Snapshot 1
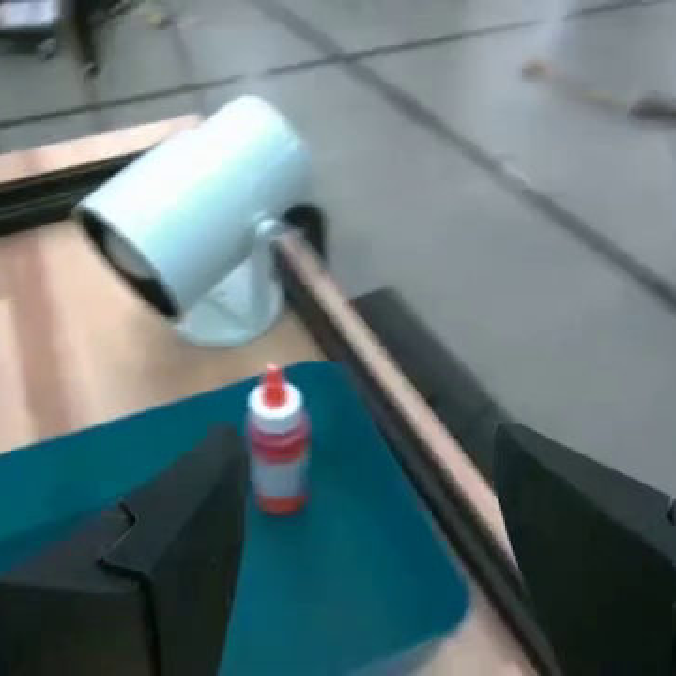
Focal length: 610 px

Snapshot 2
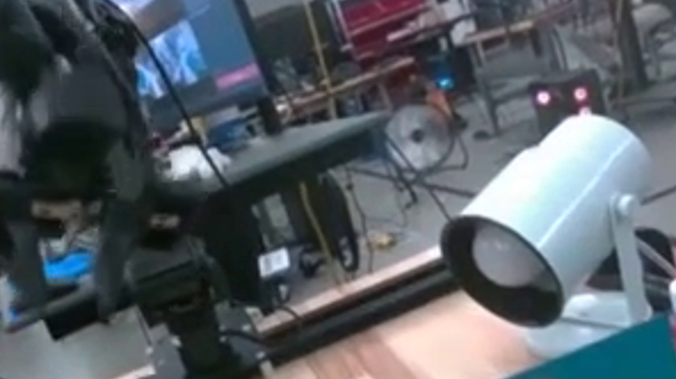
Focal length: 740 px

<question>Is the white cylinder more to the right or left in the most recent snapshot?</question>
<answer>right</answer>
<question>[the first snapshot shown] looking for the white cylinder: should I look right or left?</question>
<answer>left</answer>
